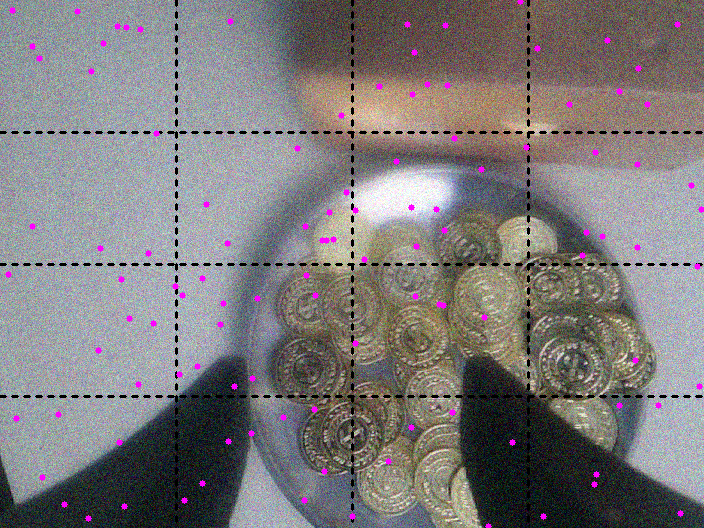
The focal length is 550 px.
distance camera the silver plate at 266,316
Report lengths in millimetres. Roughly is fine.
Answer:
~294mm.
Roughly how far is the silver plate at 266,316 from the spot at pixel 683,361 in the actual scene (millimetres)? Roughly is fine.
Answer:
~219mm.
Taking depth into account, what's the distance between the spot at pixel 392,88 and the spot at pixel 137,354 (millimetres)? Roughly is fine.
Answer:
~202mm.
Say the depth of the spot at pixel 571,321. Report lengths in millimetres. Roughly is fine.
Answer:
~282mm.
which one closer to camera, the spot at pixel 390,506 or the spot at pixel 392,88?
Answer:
The spot at pixel 392,88.
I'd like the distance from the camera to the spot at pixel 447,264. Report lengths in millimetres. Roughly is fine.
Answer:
~296mm.
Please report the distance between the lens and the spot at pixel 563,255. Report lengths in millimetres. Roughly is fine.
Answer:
~289mm.
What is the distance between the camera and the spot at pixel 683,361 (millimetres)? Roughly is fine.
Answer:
~293mm.
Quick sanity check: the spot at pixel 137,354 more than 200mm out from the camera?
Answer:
Yes.
